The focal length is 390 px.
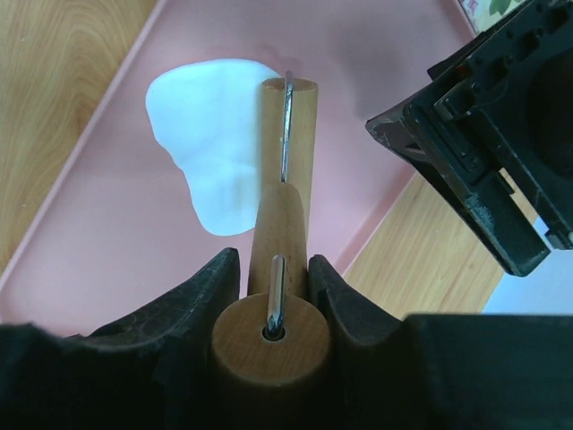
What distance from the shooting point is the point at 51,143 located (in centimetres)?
18.0

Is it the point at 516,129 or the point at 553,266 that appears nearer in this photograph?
the point at 516,129

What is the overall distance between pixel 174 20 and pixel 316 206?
154 millimetres

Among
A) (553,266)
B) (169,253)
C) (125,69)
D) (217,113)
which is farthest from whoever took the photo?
(553,266)

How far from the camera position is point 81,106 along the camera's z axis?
179mm

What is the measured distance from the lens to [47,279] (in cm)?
20.7

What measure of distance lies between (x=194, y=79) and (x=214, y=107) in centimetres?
1.9

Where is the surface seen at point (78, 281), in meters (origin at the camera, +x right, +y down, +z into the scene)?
(-0.118, 0.038, 0.217)

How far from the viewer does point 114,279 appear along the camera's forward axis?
0.23 m

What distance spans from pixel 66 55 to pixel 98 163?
0.167ft

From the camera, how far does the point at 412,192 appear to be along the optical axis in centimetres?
33.8

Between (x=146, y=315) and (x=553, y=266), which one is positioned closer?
(x=146, y=315)

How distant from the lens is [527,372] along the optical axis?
3.1 cm

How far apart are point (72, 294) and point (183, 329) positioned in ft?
0.58

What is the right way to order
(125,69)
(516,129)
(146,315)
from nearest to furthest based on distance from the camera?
(146,315) < (516,129) < (125,69)

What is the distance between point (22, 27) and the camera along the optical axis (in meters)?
0.16

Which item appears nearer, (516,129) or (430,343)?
(430,343)

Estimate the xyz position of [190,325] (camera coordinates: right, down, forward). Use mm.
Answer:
(-20, 23, 79)

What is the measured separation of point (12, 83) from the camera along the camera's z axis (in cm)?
16.2

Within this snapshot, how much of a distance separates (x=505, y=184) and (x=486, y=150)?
0.02 metres

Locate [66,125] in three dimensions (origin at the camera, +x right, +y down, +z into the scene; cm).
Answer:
(-10.4, -4.2, 18.0)

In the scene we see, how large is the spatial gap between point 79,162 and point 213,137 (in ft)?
0.23

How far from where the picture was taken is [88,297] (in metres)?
0.23
